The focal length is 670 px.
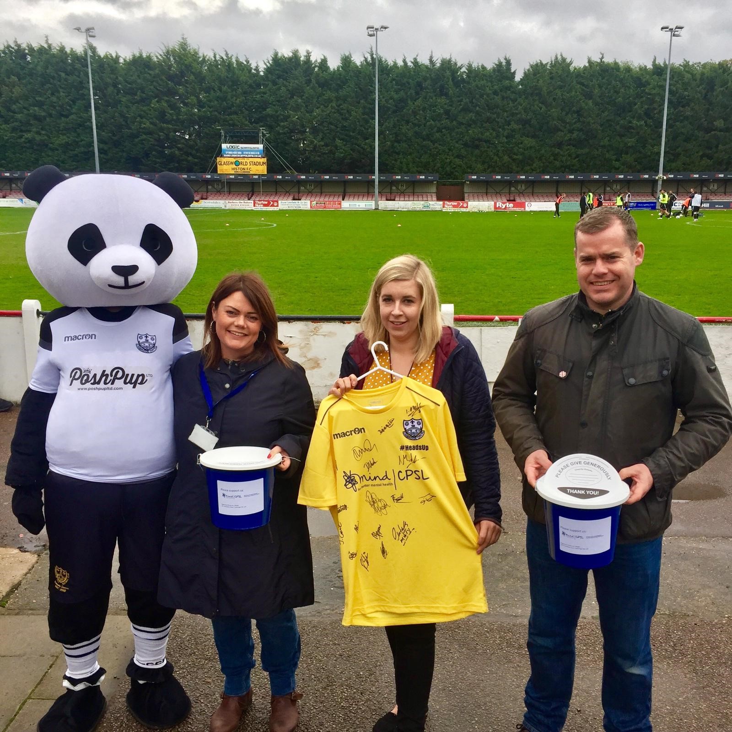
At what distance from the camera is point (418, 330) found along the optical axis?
2.75 m

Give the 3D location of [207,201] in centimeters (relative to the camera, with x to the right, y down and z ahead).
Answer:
(-1290, -1335, 5472)

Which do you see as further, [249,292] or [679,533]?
[679,533]

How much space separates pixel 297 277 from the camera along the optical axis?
15023 mm

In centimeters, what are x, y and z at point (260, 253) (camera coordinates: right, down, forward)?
(-316, -337, 2016)

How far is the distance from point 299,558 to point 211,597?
0.39 metres

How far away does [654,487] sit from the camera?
2422 millimetres

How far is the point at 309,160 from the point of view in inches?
2712

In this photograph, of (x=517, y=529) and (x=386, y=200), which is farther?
(x=386, y=200)

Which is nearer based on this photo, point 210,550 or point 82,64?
point 210,550

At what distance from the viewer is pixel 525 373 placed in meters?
2.78

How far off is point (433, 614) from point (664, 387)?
1.24 metres

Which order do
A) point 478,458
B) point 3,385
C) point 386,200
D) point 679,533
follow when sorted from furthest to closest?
1. point 386,200
2. point 3,385
3. point 679,533
4. point 478,458

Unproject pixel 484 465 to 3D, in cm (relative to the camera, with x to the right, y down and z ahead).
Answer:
(48, 40, 273)

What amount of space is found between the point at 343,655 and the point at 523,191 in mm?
65704

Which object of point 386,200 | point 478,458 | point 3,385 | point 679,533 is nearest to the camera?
point 478,458

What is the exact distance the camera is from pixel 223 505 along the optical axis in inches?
102

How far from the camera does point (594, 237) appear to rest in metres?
2.47

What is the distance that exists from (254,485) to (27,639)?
192 cm

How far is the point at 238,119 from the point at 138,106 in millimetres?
9698

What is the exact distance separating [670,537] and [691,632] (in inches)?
48.1

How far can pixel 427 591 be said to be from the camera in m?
2.65

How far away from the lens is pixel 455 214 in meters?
43.2
